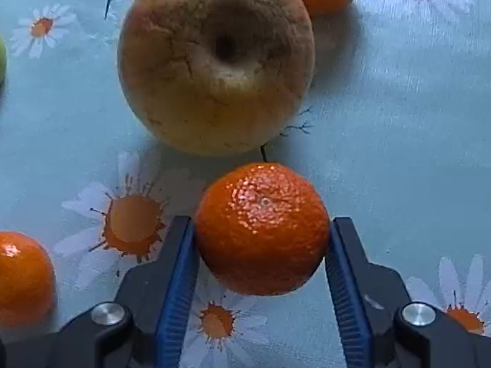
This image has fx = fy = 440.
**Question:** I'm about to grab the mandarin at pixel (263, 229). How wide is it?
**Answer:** It measures about 3.4 cm.

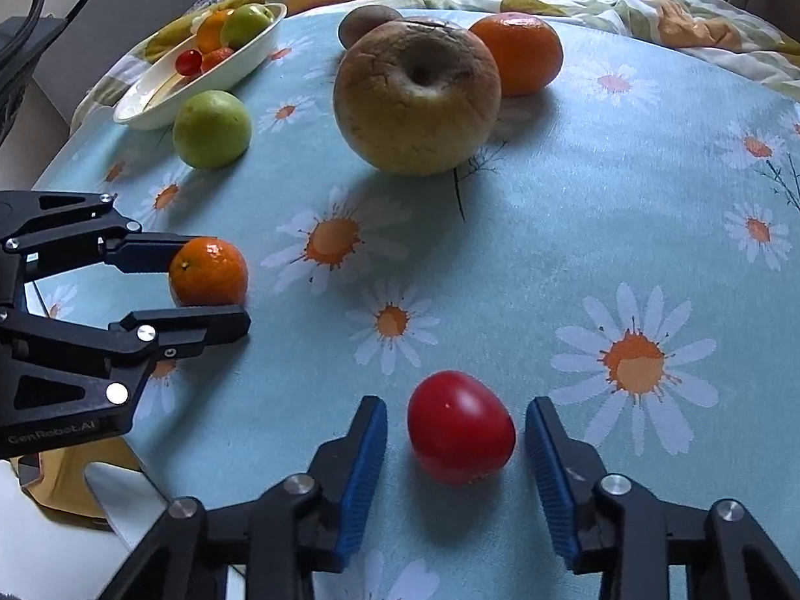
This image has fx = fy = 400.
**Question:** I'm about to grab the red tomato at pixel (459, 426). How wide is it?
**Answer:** It measures about 2.8 cm.

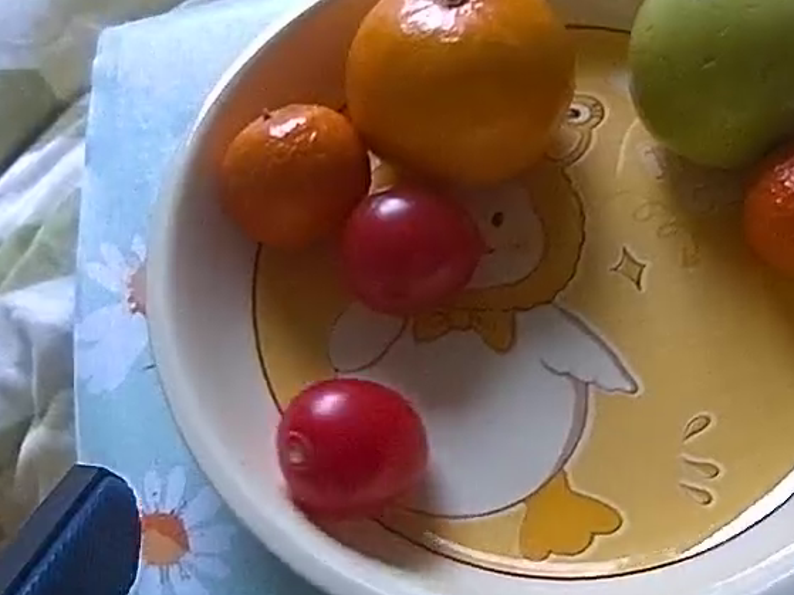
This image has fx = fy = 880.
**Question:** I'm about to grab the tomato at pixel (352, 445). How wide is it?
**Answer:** It measures about 3.1 cm.

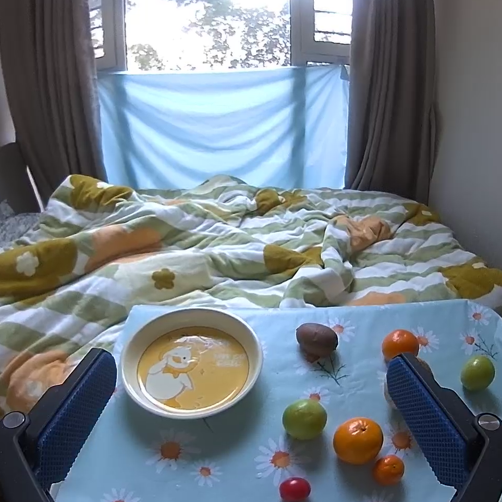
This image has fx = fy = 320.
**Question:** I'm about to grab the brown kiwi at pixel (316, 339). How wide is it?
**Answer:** It measures about 6.6 cm.

